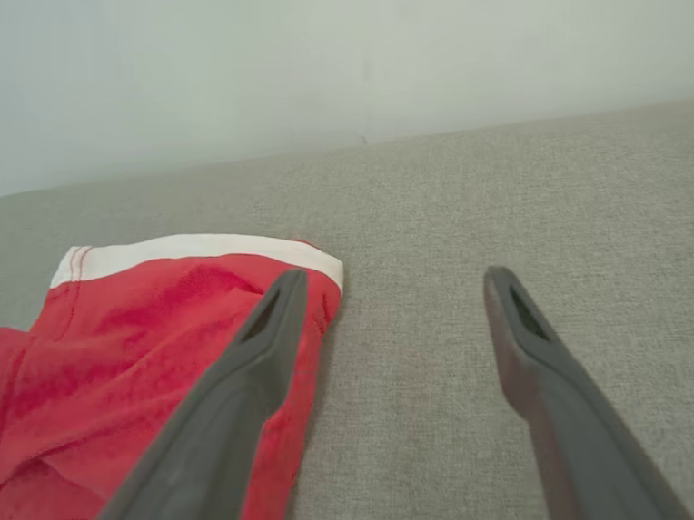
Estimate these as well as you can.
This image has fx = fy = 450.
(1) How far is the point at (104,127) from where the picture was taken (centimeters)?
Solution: Around 62.0 centimeters.
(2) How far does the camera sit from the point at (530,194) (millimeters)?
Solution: Maybe 288 millimeters.
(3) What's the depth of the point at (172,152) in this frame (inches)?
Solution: Roughly 25.0 inches.
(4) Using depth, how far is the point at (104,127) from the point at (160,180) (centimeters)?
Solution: Somewhere around 24.0 centimeters.
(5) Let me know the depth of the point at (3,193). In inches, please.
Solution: The depth is 29.3 inches.
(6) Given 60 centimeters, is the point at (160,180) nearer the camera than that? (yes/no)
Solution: Yes
